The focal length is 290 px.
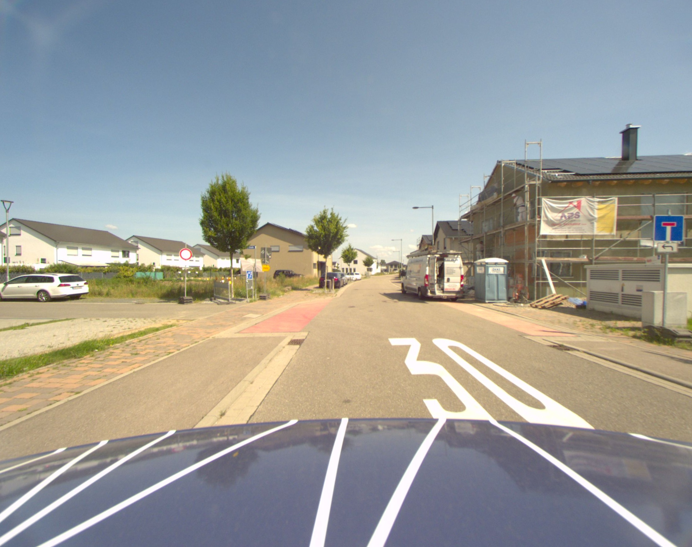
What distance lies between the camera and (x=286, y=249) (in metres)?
44.2

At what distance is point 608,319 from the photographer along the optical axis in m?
9.83

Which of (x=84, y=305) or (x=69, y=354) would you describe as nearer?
(x=69, y=354)

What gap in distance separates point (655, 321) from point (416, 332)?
6005mm

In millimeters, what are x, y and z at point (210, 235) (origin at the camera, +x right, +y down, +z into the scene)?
(-6412, -1789, 13643)

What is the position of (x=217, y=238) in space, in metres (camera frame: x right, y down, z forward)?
(-6.27, -1.69, 14.05)

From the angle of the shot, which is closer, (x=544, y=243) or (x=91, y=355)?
(x=91, y=355)

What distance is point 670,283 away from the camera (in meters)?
8.31

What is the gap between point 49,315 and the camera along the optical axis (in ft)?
36.9

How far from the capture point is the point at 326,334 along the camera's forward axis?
25.5 ft

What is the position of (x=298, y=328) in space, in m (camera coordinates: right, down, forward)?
(-1.46, 1.66, 8.74)

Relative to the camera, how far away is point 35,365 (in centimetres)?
480

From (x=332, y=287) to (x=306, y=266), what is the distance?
21758mm

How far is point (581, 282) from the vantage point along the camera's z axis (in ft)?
47.5

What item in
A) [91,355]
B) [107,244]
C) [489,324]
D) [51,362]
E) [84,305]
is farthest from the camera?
[107,244]

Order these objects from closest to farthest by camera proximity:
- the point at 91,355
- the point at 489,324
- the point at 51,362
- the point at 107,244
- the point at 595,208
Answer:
the point at 51,362, the point at 91,355, the point at 489,324, the point at 595,208, the point at 107,244

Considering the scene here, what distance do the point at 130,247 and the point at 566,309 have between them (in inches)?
2516

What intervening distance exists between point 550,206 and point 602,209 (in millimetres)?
2330

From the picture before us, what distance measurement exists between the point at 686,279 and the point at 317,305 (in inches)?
505

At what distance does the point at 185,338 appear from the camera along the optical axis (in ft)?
24.0

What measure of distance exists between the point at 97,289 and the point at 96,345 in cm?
1432

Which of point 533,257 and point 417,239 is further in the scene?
point 417,239

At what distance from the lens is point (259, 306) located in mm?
13795
